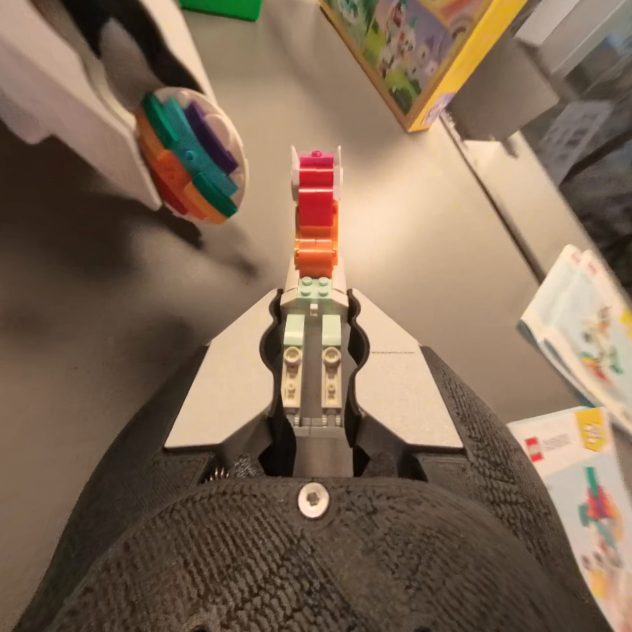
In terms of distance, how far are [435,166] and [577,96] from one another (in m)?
5.449

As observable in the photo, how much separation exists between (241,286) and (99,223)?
8.1 cm

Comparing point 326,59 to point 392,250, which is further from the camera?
point 326,59

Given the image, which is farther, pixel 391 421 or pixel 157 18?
pixel 157 18

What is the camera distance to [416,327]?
0.664ft

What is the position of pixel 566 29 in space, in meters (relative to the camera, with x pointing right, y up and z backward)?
(3.073, 3.518, -3.255)

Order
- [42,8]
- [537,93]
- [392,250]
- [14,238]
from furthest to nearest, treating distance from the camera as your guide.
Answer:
[537,93], [392,250], [14,238], [42,8]

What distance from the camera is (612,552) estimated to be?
19.2 cm

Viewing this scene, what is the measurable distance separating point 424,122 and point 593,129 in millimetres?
2089

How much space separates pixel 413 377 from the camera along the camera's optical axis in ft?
0.267

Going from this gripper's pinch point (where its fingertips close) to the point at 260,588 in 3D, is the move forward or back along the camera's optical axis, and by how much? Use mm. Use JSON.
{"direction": "back", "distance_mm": 113}

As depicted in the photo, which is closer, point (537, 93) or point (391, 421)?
point (391, 421)

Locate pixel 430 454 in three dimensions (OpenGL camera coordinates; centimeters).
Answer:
(2.7, -3.2, -6.2)

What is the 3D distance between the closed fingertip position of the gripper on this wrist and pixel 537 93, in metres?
0.442

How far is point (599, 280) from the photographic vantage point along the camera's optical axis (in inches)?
12.34

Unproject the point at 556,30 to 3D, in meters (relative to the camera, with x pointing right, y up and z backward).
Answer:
(3.012, 3.572, -3.316)

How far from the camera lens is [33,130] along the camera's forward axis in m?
0.108

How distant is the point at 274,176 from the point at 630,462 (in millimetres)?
398

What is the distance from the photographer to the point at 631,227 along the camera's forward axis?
2.163 m

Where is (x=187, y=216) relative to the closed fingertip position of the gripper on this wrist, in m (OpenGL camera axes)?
(-0.074, 0.044, -0.001)

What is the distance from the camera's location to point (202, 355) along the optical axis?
0.090 metres

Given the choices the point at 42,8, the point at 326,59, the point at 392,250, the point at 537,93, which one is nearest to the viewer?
the point at 42,8

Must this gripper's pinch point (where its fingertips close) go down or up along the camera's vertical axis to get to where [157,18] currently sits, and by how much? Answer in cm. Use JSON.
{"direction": "up", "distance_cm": 11.4}

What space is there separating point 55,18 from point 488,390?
325 mm

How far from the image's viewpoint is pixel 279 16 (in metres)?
0.275

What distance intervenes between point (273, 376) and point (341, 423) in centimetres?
4.5

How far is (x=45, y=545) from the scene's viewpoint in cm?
9.9
